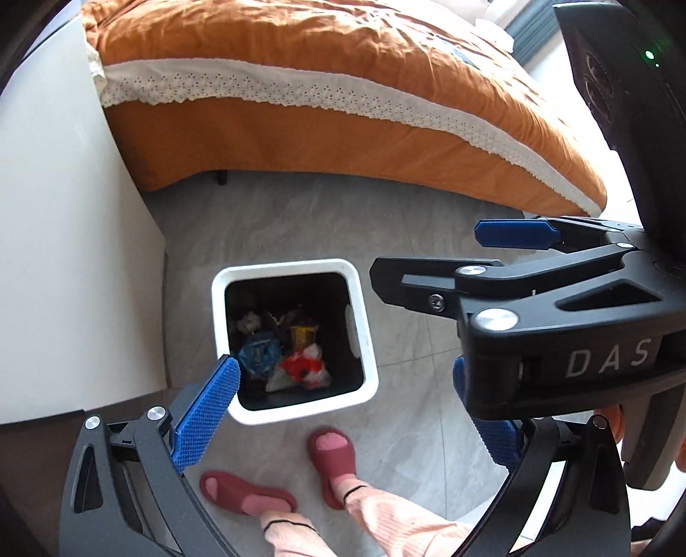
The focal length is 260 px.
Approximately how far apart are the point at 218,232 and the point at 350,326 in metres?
0.462

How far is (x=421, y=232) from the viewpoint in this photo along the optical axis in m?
0.842

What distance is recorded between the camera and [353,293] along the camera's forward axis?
0.379 metres

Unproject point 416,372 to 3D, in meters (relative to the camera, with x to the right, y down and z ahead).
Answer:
(0.206, 0.242, 0.693)

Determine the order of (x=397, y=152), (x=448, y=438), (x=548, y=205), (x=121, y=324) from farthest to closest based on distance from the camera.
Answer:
1. (x=548, y=205)
2. (x=448, y=438)
3. (x=397, y=152)
4. (x=121, y=324)

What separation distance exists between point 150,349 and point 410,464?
0.707 m

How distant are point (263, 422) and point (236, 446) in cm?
32.9

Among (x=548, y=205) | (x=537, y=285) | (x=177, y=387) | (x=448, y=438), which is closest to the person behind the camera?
(x=537, y=285)

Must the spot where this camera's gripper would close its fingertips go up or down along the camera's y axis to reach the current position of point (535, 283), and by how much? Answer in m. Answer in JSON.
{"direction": "up", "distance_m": 0.036}

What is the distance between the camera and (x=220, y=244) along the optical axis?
2.041 ft

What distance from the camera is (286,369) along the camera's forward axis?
486 mm

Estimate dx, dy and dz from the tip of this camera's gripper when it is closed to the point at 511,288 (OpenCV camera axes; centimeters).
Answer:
(3.9, -3.4, -7.8)

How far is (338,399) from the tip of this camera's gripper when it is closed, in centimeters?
23.1

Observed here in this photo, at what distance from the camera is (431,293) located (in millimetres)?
72

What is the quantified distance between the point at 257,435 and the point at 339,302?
0.388 metres

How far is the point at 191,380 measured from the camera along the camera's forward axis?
0.508 m

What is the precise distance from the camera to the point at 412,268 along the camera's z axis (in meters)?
0.085

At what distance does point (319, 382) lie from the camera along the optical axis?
489mm

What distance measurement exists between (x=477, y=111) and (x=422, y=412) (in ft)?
2.548

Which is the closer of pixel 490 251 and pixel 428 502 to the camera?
pixel 428 502

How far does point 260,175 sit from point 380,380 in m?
0.679

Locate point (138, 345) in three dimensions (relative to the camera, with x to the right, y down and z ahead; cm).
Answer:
(-33.1, 9.5, 32.3)

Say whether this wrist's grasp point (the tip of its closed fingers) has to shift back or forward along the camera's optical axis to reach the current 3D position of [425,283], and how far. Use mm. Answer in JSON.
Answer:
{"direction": "back", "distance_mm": 55}

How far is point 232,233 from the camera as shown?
0.641m

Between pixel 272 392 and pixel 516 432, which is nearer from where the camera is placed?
pixel 516 432

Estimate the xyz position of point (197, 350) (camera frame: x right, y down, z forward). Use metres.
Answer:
(-0.342, 0.148, 0.534)

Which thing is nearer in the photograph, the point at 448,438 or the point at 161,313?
the point at 161,313
